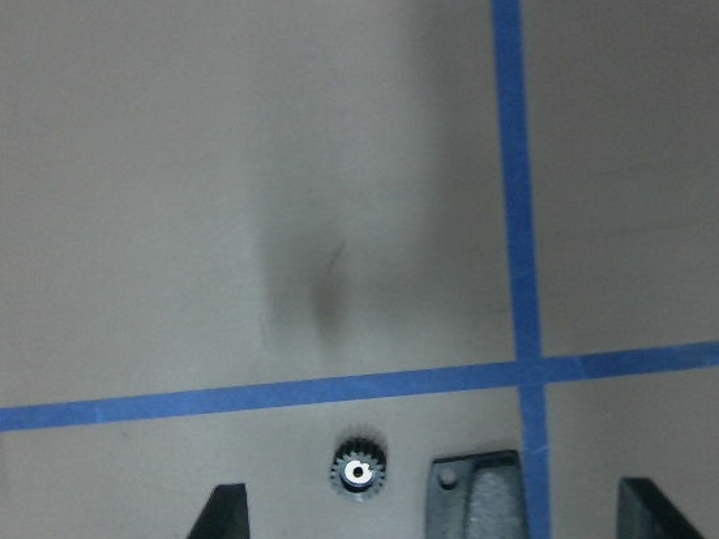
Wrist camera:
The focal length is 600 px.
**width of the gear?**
approximately 21 mm

